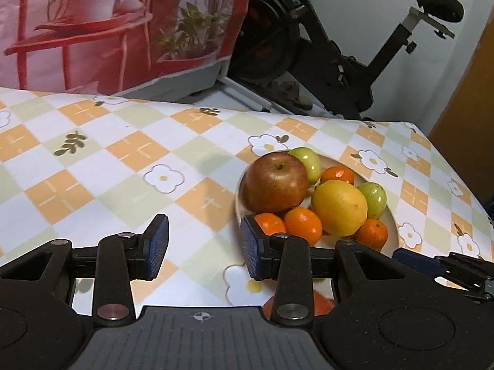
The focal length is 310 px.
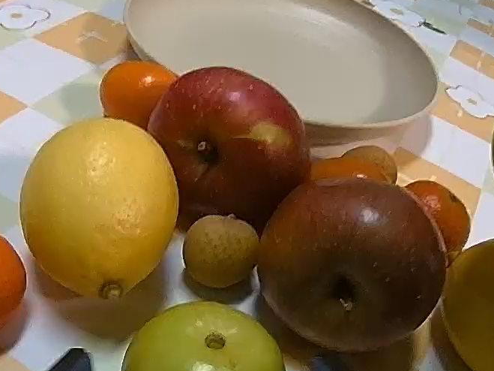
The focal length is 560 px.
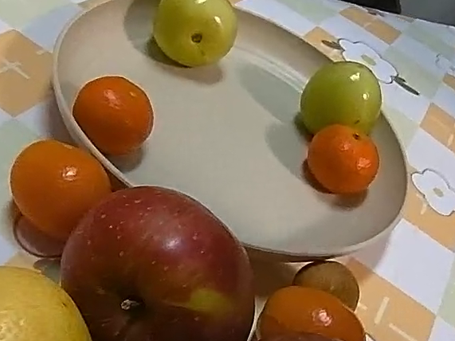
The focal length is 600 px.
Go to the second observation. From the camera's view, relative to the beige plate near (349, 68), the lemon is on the left.
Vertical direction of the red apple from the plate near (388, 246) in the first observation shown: up
